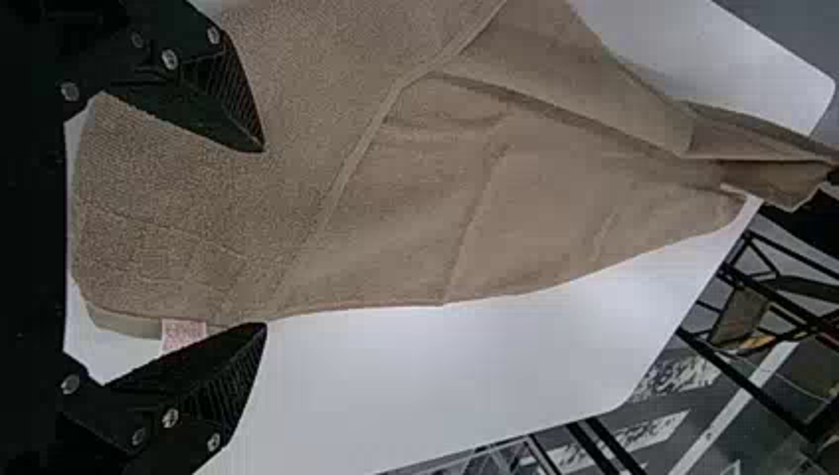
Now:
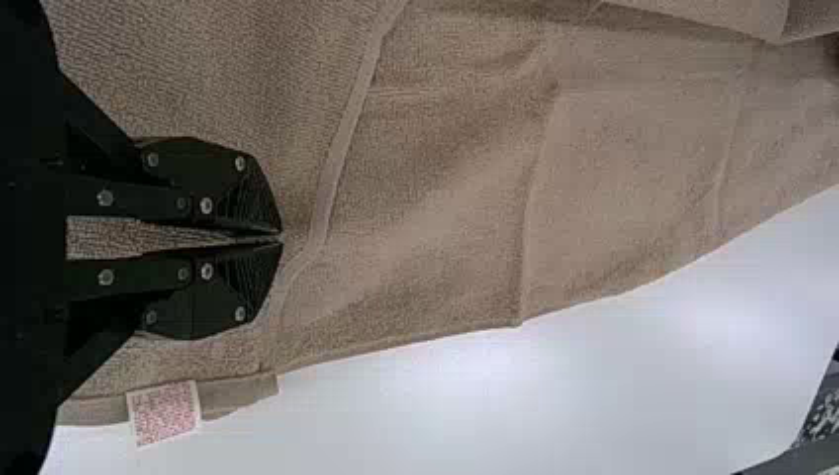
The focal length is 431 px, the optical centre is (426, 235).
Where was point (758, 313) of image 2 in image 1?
[618, 316]
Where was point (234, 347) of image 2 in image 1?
[246, 312]
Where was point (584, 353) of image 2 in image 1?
[489, 333]
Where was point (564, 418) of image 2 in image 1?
[466, 375]
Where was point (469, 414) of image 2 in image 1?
[400, 368]
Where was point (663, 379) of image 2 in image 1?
[542, 354]
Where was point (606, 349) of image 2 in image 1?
[505, 332]
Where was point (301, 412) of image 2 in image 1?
[283, 358]
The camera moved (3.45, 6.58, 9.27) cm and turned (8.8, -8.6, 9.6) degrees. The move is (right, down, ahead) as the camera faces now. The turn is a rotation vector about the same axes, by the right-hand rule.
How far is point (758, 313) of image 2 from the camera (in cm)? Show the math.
Match in image 1: (618, 316)
Lens distortion: small
With the camera's turn undone = (618, 316) rotated by (-8.8, 8.6, -9.6) degrees = (730, 353)
Parallax in y = 353 − 313 = 40 px
Pixels from centre = 353 − 235 = 118 px
Depth = (focal length × move down − pixels from centre × move ahead) ÷ parallax = (431 × 6.58 − 118 × 9.27) ÷ 40 = (2835.98 − 1093.86) ÷ 40 = 1742.12 ÷ 40 = 43.6 cm
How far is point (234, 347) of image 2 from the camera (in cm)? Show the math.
Match in image 1: (246, 312)
Lens distortion: small
With the camera's turn undone = (246, 312) rotated by (-8.8, 8.6, -9.6) degrees = (332, 401)
Parallax in x = 332 − 234 = 98 px
Pixels from centre = 332 − 426 = -94 px
Depth = (focal length × move right − pixels from centre × move ahead) ÷ parallax = (431 × 3.45 − (-94) × 9.27) ÷ 98 = (1486.95 − (-871.38)) ÷ 98 = 2358.33 ÷ 98 = 24.1 cm
